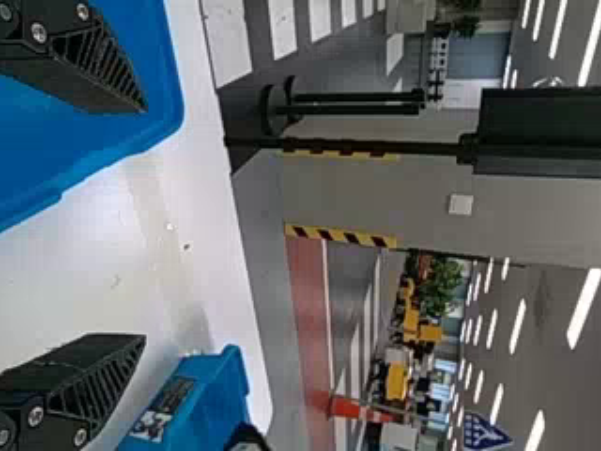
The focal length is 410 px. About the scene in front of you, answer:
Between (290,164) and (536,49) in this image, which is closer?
(290,164)

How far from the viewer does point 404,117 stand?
276.6cm

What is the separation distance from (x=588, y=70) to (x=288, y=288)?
4.844m

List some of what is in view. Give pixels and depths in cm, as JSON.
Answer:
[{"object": "blue sign", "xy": [483, 433], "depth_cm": 420.6}]

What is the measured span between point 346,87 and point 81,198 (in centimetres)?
412.9

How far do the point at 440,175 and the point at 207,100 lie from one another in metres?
2.037

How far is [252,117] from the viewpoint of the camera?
232.3cm

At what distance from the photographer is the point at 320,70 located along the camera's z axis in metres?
3.374

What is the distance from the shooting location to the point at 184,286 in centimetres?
55.7

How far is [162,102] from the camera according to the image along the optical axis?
37.9 centimetres

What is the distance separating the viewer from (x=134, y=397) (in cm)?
48.1

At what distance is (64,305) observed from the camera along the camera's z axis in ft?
1.242

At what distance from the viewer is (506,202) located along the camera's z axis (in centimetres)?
231.1

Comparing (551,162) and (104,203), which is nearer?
(104,203)

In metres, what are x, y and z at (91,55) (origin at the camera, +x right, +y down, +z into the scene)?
(-0.080, -0.065, 0.152)

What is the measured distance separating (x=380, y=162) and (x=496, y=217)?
74.0 centimetres

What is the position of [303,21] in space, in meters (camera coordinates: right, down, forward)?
(0.018, -1.445, 2.860)

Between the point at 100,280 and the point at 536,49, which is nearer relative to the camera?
the point at 100,280
